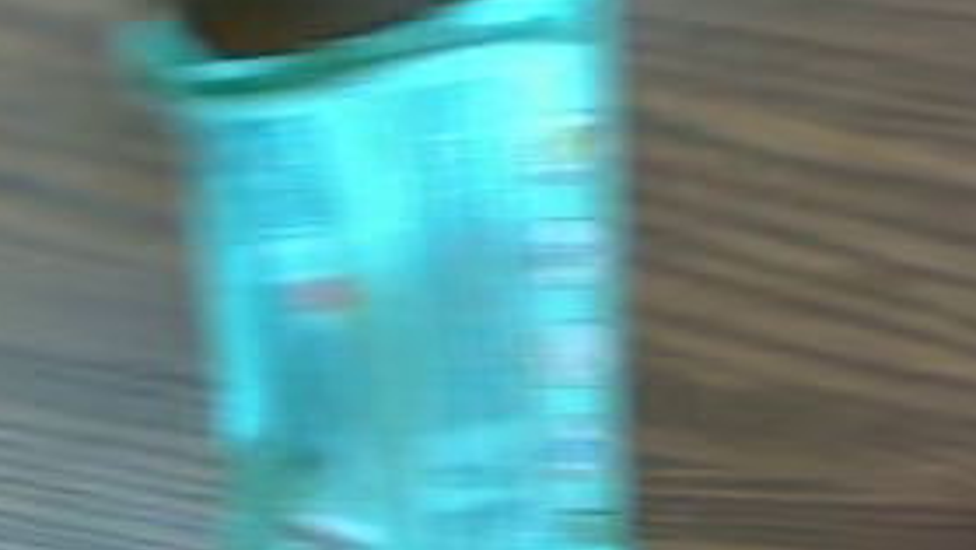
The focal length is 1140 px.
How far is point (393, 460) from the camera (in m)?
0.21
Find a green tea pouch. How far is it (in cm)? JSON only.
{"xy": [407, 148], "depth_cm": 19.0}
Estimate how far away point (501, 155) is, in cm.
19.3
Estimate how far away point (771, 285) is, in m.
0.22
